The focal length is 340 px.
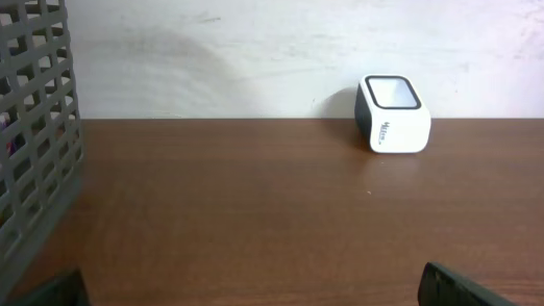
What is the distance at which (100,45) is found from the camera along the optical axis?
0.55 m

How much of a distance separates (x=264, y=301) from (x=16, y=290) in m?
0.21

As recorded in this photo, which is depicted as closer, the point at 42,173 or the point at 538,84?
the point at 42,173

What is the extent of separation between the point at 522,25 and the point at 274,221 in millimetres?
552

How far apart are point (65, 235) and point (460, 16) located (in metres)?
0.65

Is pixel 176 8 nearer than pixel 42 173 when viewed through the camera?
No

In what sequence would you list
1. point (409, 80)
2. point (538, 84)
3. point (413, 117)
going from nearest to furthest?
point (413, 117)
point (409, 80)
point (538, 84)

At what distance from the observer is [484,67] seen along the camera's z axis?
619 mm

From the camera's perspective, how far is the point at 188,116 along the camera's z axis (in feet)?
2.05

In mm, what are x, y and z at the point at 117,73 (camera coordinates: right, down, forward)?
(-270, -139, 579)

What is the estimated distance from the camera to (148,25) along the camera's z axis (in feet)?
1.79

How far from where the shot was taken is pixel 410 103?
20.62 inches

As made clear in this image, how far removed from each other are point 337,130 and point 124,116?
38.6 cm

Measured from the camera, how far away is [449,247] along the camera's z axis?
1.147ft

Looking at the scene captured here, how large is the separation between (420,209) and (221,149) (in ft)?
0.93

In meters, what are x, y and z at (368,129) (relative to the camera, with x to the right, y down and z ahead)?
(0.147, -0.036, 0.530)

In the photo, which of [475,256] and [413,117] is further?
[413,117]

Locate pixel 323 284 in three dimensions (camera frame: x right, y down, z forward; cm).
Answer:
(4.5, 11.7, 29.9)

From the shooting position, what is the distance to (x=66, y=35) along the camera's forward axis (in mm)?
324

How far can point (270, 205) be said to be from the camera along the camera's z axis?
1.297 feet

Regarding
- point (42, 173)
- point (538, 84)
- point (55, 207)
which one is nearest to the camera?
point (42, 173)

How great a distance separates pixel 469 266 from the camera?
12.86 inches

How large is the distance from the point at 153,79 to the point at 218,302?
43.4 cm
